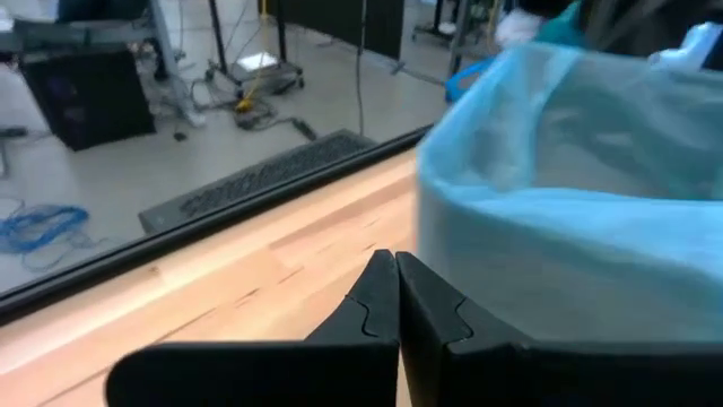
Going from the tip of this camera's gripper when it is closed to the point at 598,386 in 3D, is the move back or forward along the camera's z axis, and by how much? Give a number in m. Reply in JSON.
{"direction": "back", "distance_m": 0.073}

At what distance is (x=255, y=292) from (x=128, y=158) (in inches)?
83.42

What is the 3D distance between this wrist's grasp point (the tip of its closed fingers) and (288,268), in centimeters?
29.5

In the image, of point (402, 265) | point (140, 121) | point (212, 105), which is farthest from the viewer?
point (212, 105)

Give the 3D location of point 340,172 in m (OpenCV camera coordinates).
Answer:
(-0.034, -0.050, 0.528)

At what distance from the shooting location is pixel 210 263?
38.6 centimetres

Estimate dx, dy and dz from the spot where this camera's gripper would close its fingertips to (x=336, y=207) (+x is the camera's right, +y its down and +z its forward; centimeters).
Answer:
(-4.7, -1.9, 36.6)

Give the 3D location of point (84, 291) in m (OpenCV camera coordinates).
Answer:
(-0.273, 0.081, 0.353)

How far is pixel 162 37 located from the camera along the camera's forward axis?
7.239 feet

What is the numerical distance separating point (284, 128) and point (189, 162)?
0.66 m

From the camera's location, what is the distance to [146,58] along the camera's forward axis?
2.38m

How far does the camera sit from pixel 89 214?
65.04 inches

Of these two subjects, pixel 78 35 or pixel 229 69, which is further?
pixel 229 69

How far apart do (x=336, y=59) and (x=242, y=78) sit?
1.24 meters

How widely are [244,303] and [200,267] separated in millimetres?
73

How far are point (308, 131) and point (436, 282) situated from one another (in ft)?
7.90

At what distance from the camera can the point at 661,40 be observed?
236mm

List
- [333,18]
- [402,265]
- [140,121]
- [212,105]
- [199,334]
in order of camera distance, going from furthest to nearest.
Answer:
[333,18], [212,105], [140,121], [199,334], [402,265]

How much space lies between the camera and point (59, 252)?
145.8 cm

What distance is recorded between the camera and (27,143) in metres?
2.13

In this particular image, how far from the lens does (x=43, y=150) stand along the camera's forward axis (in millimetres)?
2073

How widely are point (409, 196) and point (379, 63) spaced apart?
11.506ft

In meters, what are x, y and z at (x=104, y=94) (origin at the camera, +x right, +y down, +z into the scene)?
(-1.439, -0.625, 2.004)

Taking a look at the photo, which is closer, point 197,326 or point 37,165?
point 197,326

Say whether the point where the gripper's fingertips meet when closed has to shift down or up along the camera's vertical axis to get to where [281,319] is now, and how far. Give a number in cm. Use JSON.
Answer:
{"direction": "down", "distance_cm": 8.4}

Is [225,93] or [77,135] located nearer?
[77,135]

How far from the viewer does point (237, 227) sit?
0.43m
